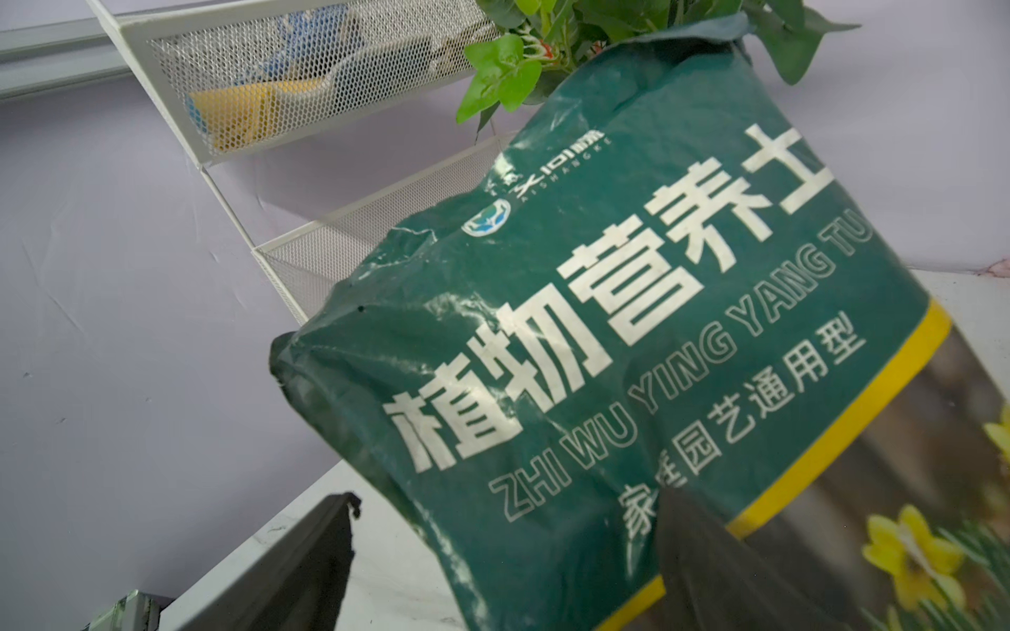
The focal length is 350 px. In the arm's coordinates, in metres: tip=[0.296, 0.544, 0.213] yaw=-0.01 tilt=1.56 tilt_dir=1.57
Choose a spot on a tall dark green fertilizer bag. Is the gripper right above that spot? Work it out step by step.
Tall dark green fertilizer bag: pixel (636, 349)
Spot straight below the gripper: (501, 509)
Error right in the image ≈ 0.046 m
Error up in the image ≈ 0.018 m
Image right, in the arm's axes = (cos(yaw), sin(yaw)) = (cos(-0.01), sin(-0.01)) = (1.000, -0.010)
Image up, in the arm's axes = (-sin(yaw), cos(yaw)) = (0.010, 1.000)
Move = error right * image right + error up * image up = 0.046 * (1.000, -0.010) + 0.018 * (0.010, 1.000) = (0.046, 0.018) m
Target = tip + move = (0.296, 0.544) + (0.046, 0.018) = (0.342, 0.562) m
Distance to move = sqrt(0.046^2 + 0.018^2) = 0.049 m
Lined up (within 0.02 m)? 0.049 >= 0.02, so no
